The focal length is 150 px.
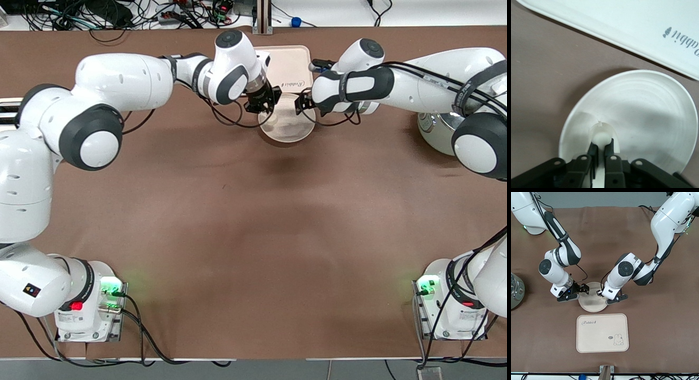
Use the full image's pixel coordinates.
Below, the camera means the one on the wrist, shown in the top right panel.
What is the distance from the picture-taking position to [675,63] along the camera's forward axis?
214 millimetres

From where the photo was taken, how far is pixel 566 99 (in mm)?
188

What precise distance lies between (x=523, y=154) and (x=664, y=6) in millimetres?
257

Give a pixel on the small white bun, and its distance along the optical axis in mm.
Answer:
(602, 137), 133 mm

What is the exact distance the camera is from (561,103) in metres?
0.19

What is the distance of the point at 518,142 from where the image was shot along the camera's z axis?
7.28 inches

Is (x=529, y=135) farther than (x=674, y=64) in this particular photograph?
No

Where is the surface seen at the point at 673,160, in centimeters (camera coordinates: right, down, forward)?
(11.0, 10.7, 23.6)

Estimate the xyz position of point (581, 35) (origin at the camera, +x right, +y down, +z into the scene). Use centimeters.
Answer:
(-2.7, -6.7, 17.8)

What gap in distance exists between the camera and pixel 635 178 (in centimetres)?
10.5

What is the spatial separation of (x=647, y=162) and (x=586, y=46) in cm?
14.0

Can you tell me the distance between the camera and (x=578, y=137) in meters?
0.18

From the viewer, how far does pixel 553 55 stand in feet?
0.57

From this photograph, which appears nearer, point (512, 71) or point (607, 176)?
point (607, 176)

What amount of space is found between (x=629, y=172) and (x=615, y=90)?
3.89 inches

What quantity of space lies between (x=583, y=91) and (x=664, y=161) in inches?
6.80

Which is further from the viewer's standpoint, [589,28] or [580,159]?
[589,28]

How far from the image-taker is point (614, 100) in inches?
7.46
